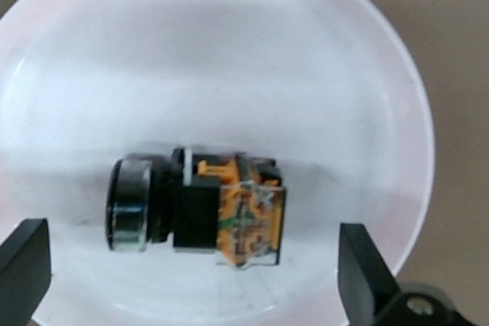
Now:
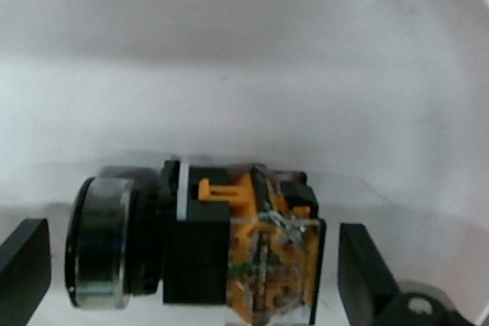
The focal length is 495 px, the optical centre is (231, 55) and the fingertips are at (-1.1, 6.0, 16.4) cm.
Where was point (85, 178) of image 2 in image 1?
[115, 162]
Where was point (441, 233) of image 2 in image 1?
[372, 202]
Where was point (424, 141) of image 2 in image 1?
[360, 136]
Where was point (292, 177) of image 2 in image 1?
[265, 161]
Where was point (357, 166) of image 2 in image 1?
[312, 154]
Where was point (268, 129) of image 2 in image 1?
[248, 125]
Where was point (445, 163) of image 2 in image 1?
[374, 152]
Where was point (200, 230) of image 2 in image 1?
[199, 195]
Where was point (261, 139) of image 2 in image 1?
[243, 133]
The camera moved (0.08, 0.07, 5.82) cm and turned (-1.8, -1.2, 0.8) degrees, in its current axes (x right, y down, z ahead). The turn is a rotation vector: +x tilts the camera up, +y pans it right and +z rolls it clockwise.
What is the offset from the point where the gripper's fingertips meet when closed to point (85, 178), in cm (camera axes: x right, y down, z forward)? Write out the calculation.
Same point in image 1: (115, 162)
Lens distortion: small
With the camera's turn undone = (115, 162) rotated by (1.8, 1.2, -0.8) degrees = (128, 147)
Shift in x = 128 - 85 = 43 px
Pixels from centre = 128 - 231 = -103 px
Depth = (focal length · move right - pixels from centre · move ahead) / shift = (495 · 0.08 - (-103) · 5.82) / 43 = (39.6 - (-599.46)) / 43 = 639.06 / 43 = 14.9 cm
Right of the camera = (x - centre x) · depth / focal length = (85 - 231) · 14.9 / 495 = -4.4 cm
Down from the camera = (y - centre y) · depth / focal length = (178 - 55) · 14.9 / 495 = 3.7 cm
Offset = (right, down, depth) - fingertips = (-4.4, 3.7, 14.9) - (-1.1, 6.0, 16.4) = (-3.3, -2.3, -1.5) cm
Would the fingertips close on that exact spot? no
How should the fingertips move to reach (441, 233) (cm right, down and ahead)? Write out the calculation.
Same point in image 1: (372, 202)
Lens distortion: small
With the camera's turn undone = (372, 202) rotated by (1.8, 1.2, -0.8) degrees = (384, 184)
Shift in x = 384 - 441 = -57 px
Pixels from centre = 384 - 231 = 153 px
Depth = (focal length · move right - pixels from centre · move ahead) / shift = (495 · 0.08 - 153 · 5.82) / (-57) = (39.6 - 890.46) / (-57) = -850.86 / (-57) = 14.9 cm
Right of the camera = (x - centre x) · depth / focal length = (441 - 231) · 14.9 / 495 = 6.3 cm
Down from the camera = (y - centre y) · depth / focal length = (233 - 55) · 14.9 / 495 = 5.4 cm
Offset = (right, down, depth) - fingertips = (6.3, 5.4, 14.9) - (-1.1, 6.0, 16.4) = (7.4, -0.6, -1.5) cm
Would the fingertips close on that exact spot? no
